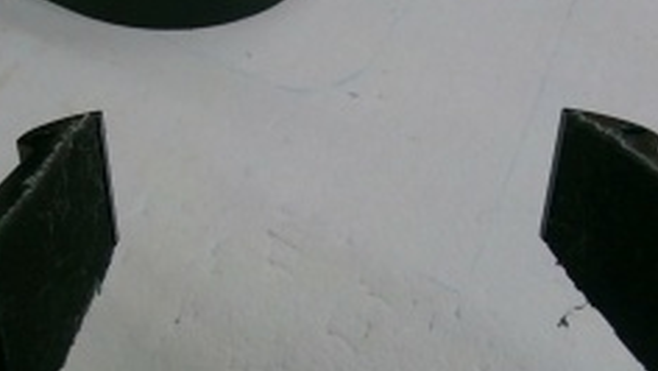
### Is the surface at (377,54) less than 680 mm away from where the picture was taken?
Yes.

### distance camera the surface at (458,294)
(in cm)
Close to 20.1 cm.

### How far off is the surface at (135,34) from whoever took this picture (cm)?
I'd estimate 26.0 cm.

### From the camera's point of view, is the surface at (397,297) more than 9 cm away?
Yes.

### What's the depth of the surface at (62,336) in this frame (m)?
Depth: 0.087 m.

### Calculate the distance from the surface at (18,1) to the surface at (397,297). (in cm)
~21.1 cm

